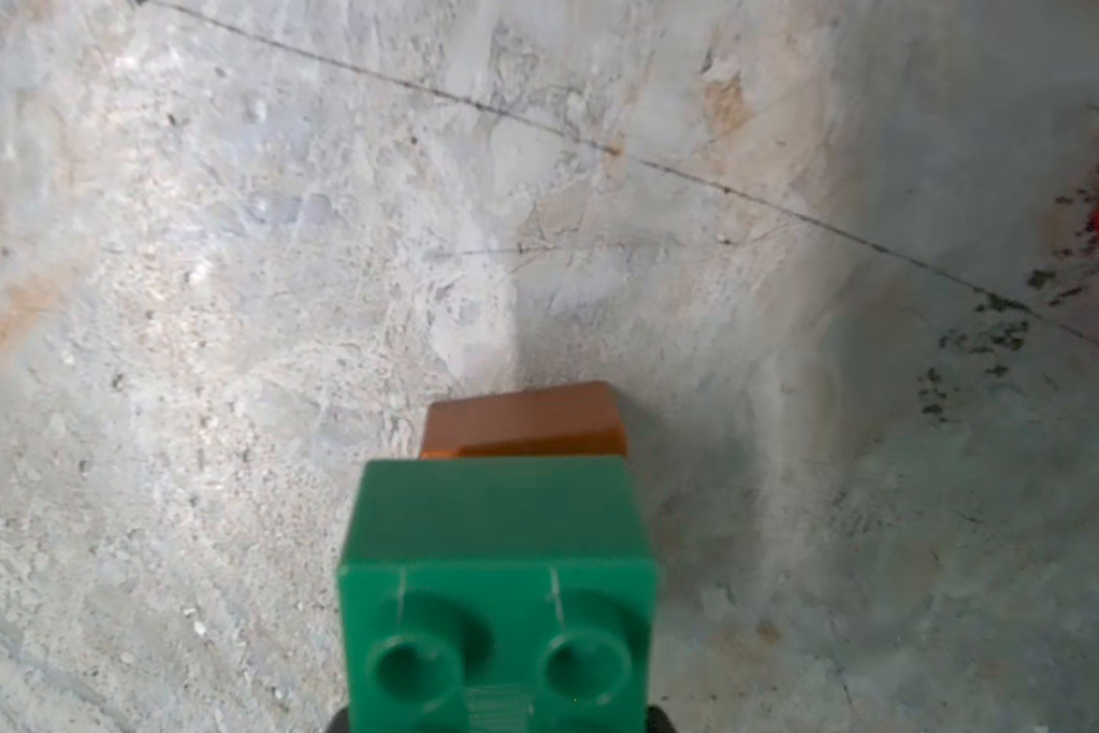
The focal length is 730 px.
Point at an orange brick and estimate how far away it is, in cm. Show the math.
Location: (557, 419)
Edge pixels: (426, 421), (619, 418)
Span in the image = sqrt((619 - 426)^2 + (421 - 418)^2) = 193 px
True span ≈ 3.1 cm
Depth = focal length * true span / span in the image = 730 * 3.1 / 193 = 11.7 cm
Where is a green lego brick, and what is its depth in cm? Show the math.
Location: (500, 559)
Edge pixels: (351, 721), (644, 721)
Span in the image = 644 - 351 = 293 px
True span ≈ 3.0 cm
Depth = focal length * true span / span in the image = 730 * 3.0 / 293 = 7.5 cm
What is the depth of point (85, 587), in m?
0.14
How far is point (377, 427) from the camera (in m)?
0.13
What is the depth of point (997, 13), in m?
0.11
